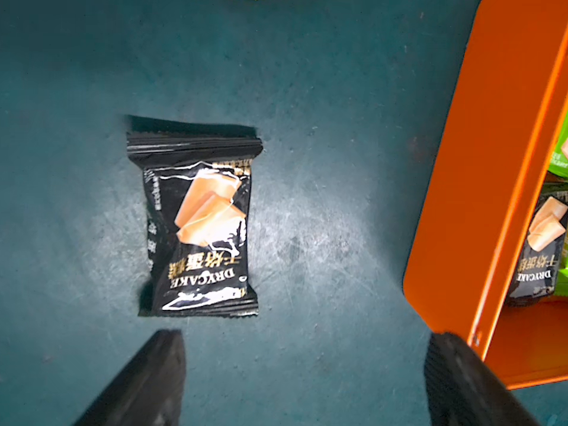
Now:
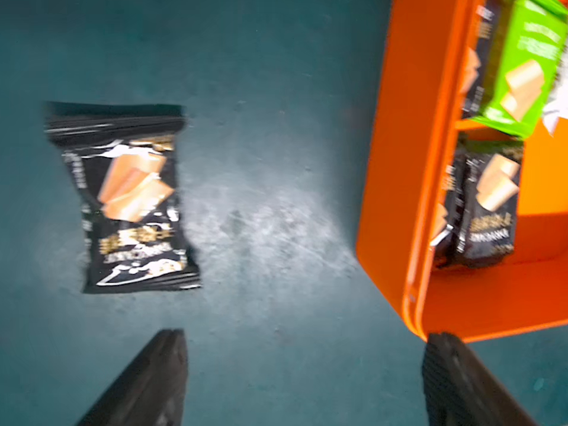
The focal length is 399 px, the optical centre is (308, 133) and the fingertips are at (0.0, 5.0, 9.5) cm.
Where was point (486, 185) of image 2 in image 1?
[537, 226]
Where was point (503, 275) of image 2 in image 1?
[540, 313]
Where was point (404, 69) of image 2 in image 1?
[481, 108]
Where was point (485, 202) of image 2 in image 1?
[534, 243]
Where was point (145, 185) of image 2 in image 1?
[218, 209]
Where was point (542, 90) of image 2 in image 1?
out of view
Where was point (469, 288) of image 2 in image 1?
[512, 328]
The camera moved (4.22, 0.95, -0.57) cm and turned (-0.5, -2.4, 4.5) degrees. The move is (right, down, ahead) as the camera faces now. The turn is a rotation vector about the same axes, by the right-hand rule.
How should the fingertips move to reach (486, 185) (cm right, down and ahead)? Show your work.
Match in image 1: (537, 226)
Lens distortion: small
Corrected for the turn = (537, 226) rotated by (0.5, 2.4, -4.5) degrees = (566, 205)
Shift in x = 566 - 486 = 80 px
Pixels from centre = 566 - 308 = 258 px
Depth = (focal length * move right - pixels from centre * move ahead) / shift = (399 * 4.22 - 258 * (-0.57)) / 80 = (1683.78 - (-147.06)) / 80 = 1830.84 / 80 = 22.9 cm
Right of the camera ~ 10.2 cm
Down from the camera ~ 2.8 cm
From the fingertips = (right, down, depth) - fingertips = (10.2, 2.8, 22.9) - (0.0, 5.0, 9.5) = (10.2, -2.2, 13.4) cm
Between the fingers? no
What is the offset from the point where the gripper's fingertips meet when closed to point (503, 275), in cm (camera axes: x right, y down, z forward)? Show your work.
Match in image 1: (540, 313)
Lens distortion: small
Corrected for the turn = (540, 313) rotated by (0.5, 2.4, -4.5) degrees = (576, 294)
Shift in x = 576 - 503 = 73 px
Pixels from centre = 576 - 308 = 268 px
Depth = (focal length * move right - pixels from centre * move ahead) / shift = (399 * 4.22 - 268 * (-0.57)) / 73 = (1683.78 - (-152.76)) / 73 = 1836.54 / 73 = 25.2 cm
Right of the camera ~ 12.3 cm
Down from the camera ~ 8.4 cm
From the fingertips = (right, down, depth) - fingertips = (12.3, 8.4, 25.2) - (0.0, 5.0, 9.5) = (12.3, 3.4, 15.7) cm
Between the fingers? no
